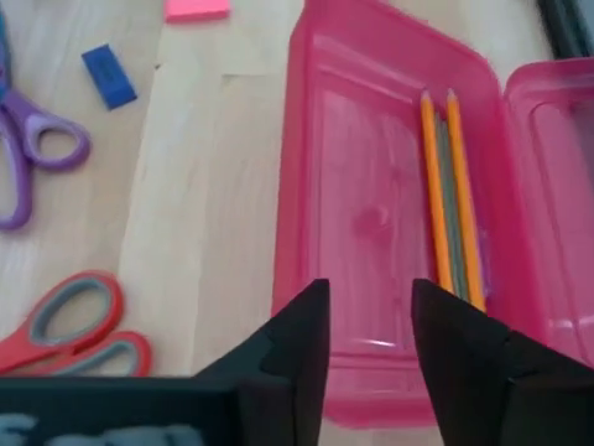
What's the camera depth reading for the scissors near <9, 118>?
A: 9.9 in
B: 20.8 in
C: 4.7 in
A: 9.9 in
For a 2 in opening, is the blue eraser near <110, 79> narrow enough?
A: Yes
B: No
A: Yes
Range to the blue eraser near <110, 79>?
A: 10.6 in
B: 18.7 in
A: 10.6 in
